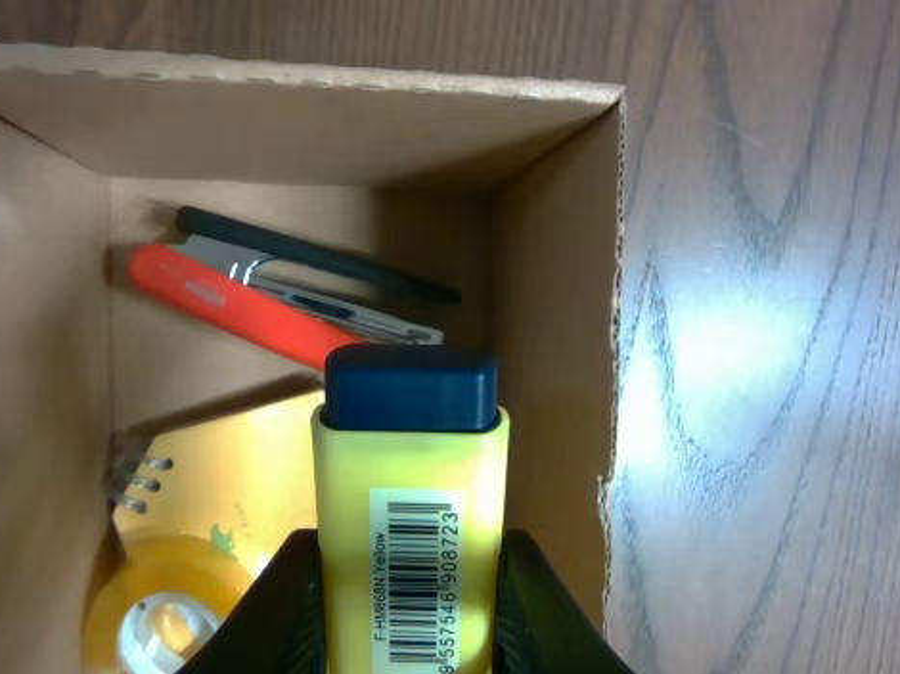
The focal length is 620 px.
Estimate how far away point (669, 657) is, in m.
0.242
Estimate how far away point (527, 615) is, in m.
0.067
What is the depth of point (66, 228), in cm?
17.3
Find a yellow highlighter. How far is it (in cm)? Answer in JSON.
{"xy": [410, 424], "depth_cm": 7.8}
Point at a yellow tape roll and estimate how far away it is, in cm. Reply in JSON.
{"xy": [159, 609], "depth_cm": 18.9}
